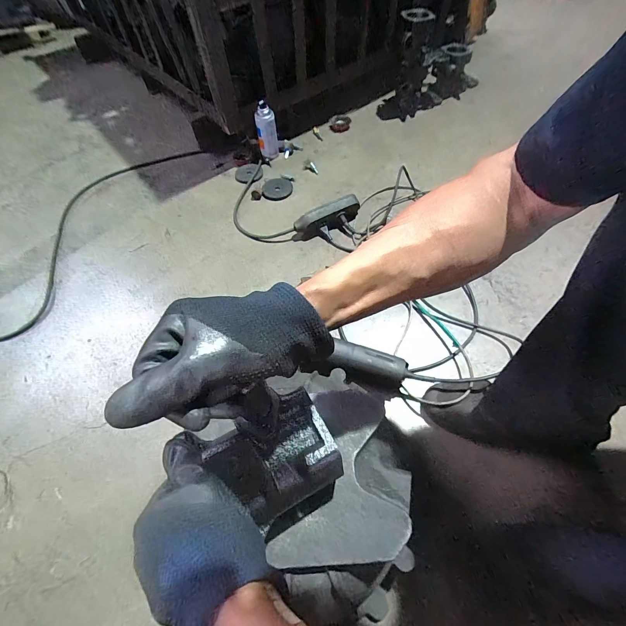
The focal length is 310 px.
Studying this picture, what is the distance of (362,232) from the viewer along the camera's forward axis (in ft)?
2.66

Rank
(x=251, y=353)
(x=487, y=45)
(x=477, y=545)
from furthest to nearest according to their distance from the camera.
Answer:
1. (x=487, y=45)
2. (x=477, y=545)
3. (x=251, y=353)

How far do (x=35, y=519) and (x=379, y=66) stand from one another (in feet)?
5.01

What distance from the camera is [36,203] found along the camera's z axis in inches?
39.50

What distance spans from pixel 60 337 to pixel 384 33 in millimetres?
1328

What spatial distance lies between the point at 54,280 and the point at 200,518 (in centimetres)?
84.7

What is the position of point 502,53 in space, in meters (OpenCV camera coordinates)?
(0.890, -1.222, 1.462)

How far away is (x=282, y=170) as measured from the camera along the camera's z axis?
3.263 ft

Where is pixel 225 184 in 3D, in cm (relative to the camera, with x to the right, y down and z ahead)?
(-28.0, -41.1, 99.1)

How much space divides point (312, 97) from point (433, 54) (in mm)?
433

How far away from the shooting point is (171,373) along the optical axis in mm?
175

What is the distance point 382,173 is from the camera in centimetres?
92.1

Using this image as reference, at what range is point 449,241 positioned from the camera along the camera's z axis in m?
0.25

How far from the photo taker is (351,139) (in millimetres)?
1062

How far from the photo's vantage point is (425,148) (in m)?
1.01

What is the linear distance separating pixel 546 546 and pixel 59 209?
4.665 ft

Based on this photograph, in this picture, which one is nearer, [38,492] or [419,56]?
[38,492]

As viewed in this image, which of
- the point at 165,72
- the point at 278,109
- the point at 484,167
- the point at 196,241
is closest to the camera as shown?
the point at 484,167

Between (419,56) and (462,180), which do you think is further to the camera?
(419,56)

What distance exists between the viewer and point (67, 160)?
1105mm

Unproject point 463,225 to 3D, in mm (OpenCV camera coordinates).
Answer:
(119, -69, 246)

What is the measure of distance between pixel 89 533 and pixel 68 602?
0.08 m

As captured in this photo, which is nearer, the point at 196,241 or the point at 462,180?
the point at 462,180
